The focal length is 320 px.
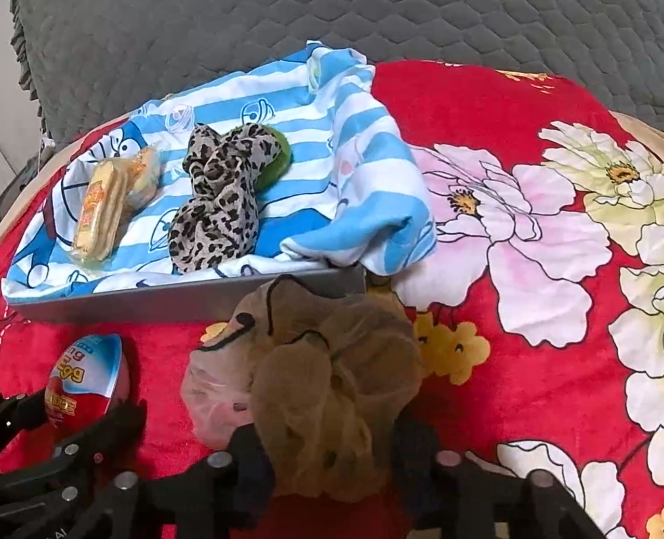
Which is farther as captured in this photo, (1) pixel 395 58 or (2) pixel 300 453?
(1) pixel 395 58

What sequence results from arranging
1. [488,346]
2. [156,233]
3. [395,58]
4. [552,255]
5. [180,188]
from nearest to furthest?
[488,346] < [552,255] < [156,233] < [180,188] < [395,58]

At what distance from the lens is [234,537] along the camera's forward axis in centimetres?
8.5

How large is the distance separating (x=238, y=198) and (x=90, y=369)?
0.372 ft

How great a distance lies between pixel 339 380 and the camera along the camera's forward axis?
92mm

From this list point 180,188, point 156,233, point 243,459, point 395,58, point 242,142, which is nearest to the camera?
point 243,459

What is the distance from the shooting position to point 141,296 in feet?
0.471

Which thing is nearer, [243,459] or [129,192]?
[243,459]

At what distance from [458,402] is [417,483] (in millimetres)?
47

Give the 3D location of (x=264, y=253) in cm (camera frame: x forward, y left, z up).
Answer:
(16.4, 3.5, 0.9)

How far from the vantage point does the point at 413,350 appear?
9.9 cm

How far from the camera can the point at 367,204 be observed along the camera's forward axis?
0.327ft

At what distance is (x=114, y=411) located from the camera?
0.113 m

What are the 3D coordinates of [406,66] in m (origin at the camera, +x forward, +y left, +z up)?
(0.347, -0.093, 0.269)

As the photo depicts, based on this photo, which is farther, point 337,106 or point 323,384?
point 337,106

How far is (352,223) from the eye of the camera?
99 mm

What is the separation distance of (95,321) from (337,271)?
16.8 cm

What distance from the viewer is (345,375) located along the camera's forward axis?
91 millimetres

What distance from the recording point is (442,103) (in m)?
0.263

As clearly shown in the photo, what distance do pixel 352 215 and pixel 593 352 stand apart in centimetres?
12.1

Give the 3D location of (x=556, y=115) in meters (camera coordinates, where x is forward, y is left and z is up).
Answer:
(0.225, -0.211, 0.159)

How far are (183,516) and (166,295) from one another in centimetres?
11.2

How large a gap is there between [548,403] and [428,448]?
0.061 meters
